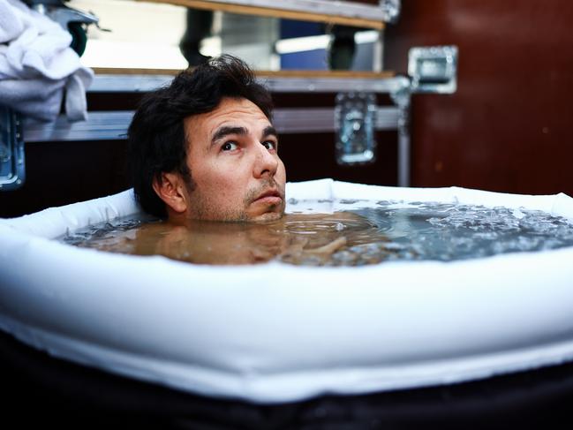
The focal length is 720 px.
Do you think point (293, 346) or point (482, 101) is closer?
point (293, 346)

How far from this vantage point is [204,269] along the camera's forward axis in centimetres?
118

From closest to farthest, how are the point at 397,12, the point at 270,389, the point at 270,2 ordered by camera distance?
the point at 270,389, the point at 270,2, the point at 397,12

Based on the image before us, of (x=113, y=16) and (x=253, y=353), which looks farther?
(x=113, y=16)

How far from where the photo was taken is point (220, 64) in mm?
2307

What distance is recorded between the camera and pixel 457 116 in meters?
3.81

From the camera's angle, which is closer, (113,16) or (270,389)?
(270,389)

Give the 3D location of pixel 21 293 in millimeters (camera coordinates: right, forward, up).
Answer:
(-510, 1389, -151)

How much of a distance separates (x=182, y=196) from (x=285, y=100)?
4.03ft

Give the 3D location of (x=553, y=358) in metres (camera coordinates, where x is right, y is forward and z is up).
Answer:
(0.49, 1.33, -0.26)

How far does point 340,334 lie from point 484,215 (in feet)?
3.57

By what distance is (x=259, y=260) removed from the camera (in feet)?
5.16

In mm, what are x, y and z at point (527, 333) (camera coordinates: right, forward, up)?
(430, 1286, -211)

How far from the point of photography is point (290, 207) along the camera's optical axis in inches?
99.4

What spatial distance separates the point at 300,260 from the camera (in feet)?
5.01

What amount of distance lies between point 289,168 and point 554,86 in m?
1.27

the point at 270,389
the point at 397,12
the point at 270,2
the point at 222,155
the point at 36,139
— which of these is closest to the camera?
the point at 270,389

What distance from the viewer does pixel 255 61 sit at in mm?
4660

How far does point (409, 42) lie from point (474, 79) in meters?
0.51

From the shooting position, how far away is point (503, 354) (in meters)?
1.29

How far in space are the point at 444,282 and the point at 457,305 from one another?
5 centimetres

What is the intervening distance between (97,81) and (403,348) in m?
1.83

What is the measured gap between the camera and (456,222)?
2.04 meters
